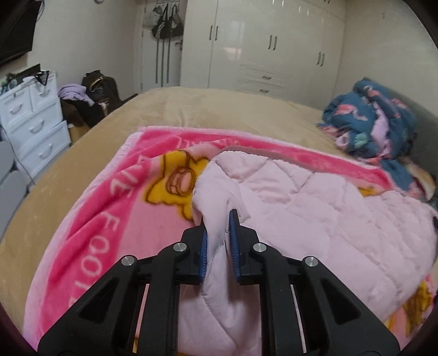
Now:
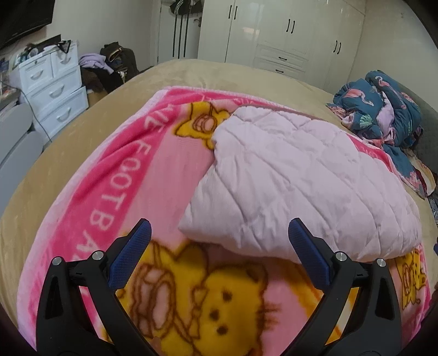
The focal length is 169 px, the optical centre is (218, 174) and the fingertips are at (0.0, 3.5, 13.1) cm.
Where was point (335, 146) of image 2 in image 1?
[348, 208]
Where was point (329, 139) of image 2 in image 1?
[339, 199]
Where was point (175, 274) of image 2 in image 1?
out of view
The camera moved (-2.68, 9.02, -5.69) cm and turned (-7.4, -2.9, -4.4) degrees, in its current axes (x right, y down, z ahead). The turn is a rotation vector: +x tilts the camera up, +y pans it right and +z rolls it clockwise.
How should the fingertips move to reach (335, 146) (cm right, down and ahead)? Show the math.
Match in image 1: (348, 208)
Lens distortion: too large to triangulate
Estimated depth ≈ 25.0 cm
Right of the camera ≈ 21.1 cm
Down from the camera ≈ -5.0 cm
Offset = (right, down, depth) - fingertips = (21.1, -5.0, 25.0) - (0.0, 3.5, 13.1) = (21.1, -8.5, 11.9) cm
Is that point where the fingertips would close? no
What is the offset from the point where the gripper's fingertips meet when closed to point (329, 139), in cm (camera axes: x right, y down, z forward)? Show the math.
Match in image 1: (339, 199)
Lens distortion: too large to triangulate
Estimated depth ≈ 26.4 cm
Right of the camera ≈ 20.9 cm
Down from the camera ≈ -6.6 cm
Offset = (right, down, depth) - fingertips = (20.9, -6.6, 26.4) - (0.0, 3.5, 13.1) = (20.9, -10.1, 13.3) cm
Is that point where the fingertips would close? no
